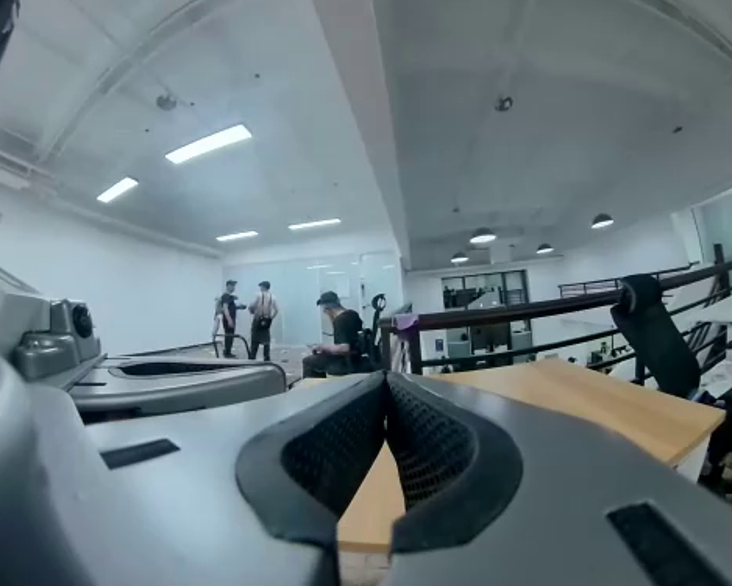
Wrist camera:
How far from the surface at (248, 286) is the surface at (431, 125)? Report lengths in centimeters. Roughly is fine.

roughly 581cm

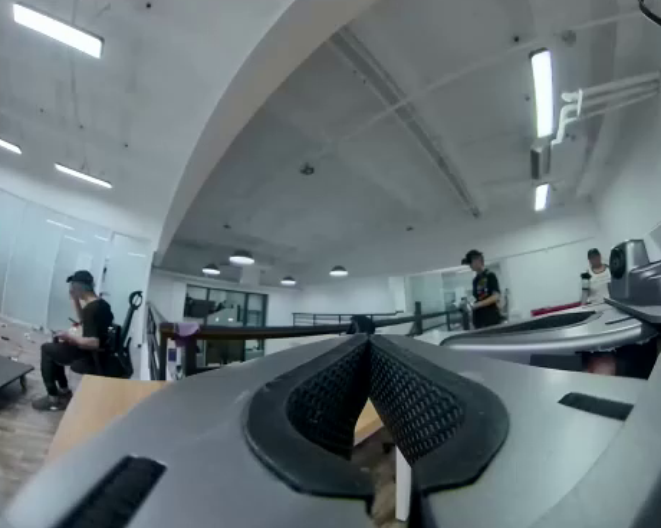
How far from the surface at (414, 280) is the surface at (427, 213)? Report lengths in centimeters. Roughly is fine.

roughly 195cm

